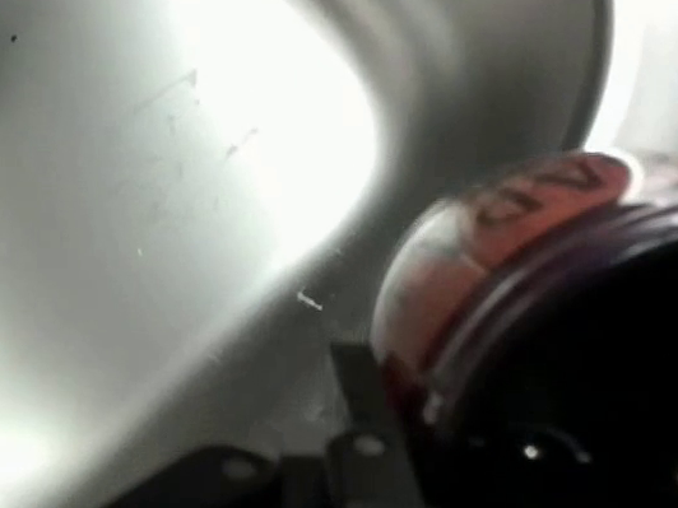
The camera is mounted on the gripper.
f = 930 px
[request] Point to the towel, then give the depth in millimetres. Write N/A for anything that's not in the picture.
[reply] N/A
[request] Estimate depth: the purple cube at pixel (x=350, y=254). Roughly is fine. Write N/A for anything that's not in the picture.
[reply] N/A
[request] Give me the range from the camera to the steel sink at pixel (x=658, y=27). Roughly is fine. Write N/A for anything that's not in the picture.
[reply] Somewhere near 263 millimetres.
